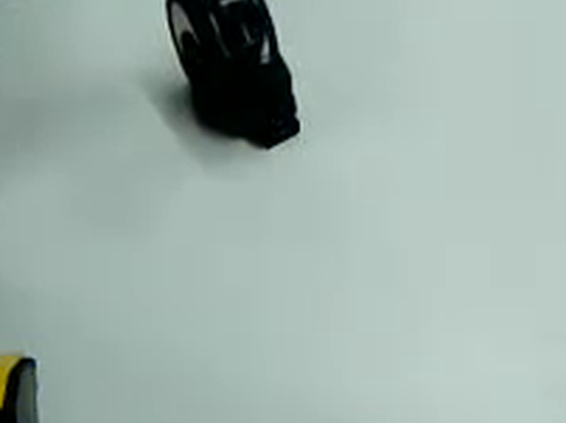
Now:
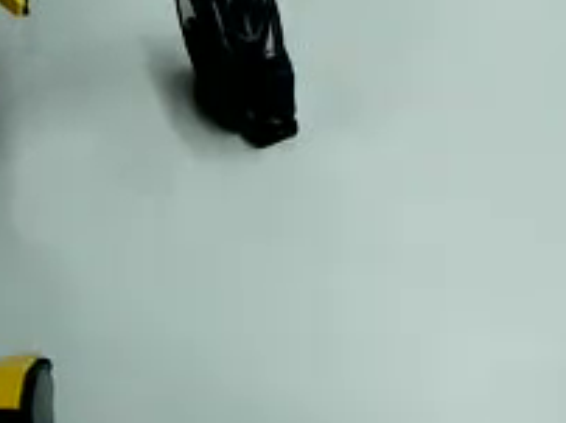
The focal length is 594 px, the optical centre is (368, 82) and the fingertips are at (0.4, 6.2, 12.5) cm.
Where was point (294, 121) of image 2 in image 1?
[295, 120]
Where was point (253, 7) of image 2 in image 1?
[248, 15]
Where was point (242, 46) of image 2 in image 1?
[240, 52]
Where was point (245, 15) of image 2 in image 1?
[241, 23]
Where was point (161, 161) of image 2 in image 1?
[164, 171]
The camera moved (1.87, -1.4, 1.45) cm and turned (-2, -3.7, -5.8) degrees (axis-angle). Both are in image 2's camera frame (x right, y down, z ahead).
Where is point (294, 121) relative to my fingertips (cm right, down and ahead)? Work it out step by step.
Same point in image 1: (295, 120)
Lens distortion: small
Without the rotation = (295, 120) rotated by (2, 3.7, 5.8) degrees = (331, 94)
Disparity in x = 331 - 294 = 37 px
Pixels from centre = 331 - 368 = -37 px
Depth = (focal length * move right - pixels from centre * move ahead) / disparity = (594 * 1.87 - (-37) * 1.45) / 37 = (1110.78 - (-53.65)) / 37 = 1164.43 / 37 = 31.5 cm
Right of the camera = (x - centre x) * depth / focal length = (294 - 368) * 31.5 / 594 = -3.9 cm
Down from the camera = (y - centre y) * depth / focal length = (121 - 82) * 31.5 / 594 = 2.1 cm
From the fingertips = (right, down, depth) - fingertips = (-3.9, 2.1, 31.5) - (0.4, 6.2, 12.5) = (-4.3, -4.1, 19.0) cm
Would the fingertips close on that exact spot? no
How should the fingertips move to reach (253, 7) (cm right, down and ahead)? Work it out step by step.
Same point in image 1: (248, 15)
Lens distortion: small
Without the rotation = (248, 15) rotated by (2, 3.7, 5.8) degrees = (295, -15)
Disparity in x = 295 - 253 = 42 px
Pixels from centre = 295 - 368 = -73 px
Depth = (focal length * move right - pixels from centre * move ahead) / disparity = (594 * 1.87 - (-73) * 1.45) / 42 = (1110.78 - (-105.85)) / 42 = 1216.63 / 42 = 29.0 cm
Right of the camera ≈ -5.7 cm
Down from the camera ≈ -3.8 cm
From the fingertips = (right, down, depth) - fingertips = (-5.7, -3.8, 29.0) - (0.4, 6.2, 12.5) = (-6.1, -10.0, 16.5) cm
Would the fingertips close on that exact spot? no
